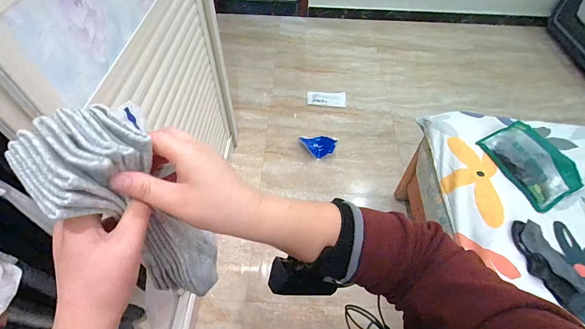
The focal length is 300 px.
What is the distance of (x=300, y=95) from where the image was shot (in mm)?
2292

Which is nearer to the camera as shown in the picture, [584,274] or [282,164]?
[584,274]

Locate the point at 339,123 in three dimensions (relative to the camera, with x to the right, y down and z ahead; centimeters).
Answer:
(31.0, -26.9, 198.3)

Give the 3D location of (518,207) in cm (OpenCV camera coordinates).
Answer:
(68.1, 12.8, 91.2)

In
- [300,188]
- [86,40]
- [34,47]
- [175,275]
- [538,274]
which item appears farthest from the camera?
[300,188]

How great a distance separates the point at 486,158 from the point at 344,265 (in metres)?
0.98

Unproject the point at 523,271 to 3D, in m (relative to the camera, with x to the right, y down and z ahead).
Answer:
(0.619, 0.286, 0.812)

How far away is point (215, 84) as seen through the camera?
1.43 meters

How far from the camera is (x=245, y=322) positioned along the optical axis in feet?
4.16

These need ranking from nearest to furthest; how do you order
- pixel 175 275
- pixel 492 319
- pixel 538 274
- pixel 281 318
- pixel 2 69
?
pixel 492 319 < pixel 175 275 < pixel 2 69 < pixel 538 274 < pixel 281 318

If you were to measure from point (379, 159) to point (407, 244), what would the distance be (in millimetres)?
1524

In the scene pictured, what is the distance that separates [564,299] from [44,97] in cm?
119.1

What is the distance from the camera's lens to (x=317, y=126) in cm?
195.0

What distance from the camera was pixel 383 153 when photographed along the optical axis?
70.80 inches

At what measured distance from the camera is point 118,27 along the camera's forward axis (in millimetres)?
645

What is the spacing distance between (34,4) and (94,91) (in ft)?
0.56

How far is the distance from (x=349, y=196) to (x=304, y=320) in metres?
0.65

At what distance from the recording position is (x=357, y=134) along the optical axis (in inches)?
75.80

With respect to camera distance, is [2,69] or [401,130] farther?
[401,130]

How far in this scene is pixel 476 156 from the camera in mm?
1054

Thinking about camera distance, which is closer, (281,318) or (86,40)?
(86,40)

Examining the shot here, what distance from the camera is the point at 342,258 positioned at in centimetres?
27.3

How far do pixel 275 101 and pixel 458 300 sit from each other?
198.7cm
